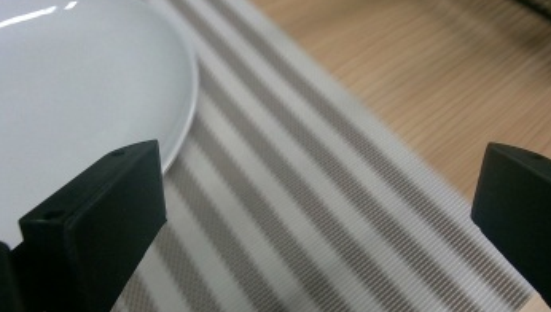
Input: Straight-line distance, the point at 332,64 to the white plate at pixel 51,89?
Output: approx. 177 mm
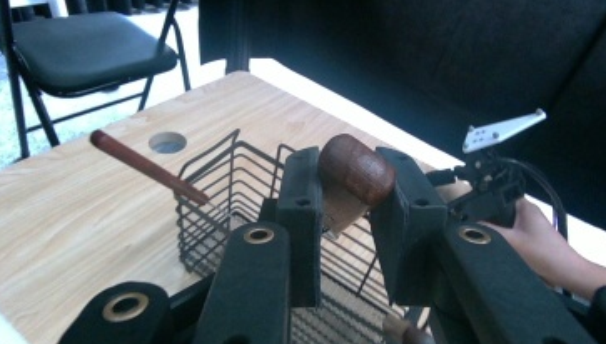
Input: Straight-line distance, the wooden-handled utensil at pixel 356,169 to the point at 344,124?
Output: approx. 535 mm
